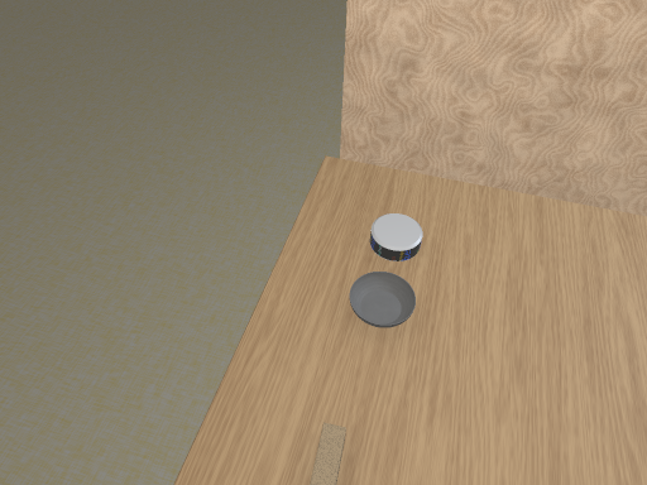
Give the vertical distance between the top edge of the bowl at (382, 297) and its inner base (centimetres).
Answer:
2.5 centimeters
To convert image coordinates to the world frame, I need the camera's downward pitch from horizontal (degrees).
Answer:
48 degrees
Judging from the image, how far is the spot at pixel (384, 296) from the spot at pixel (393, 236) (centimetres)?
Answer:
10.2 centimeters
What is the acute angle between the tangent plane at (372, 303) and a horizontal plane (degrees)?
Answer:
0 degrees
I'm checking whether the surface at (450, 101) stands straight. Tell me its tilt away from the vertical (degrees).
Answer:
0 degrees
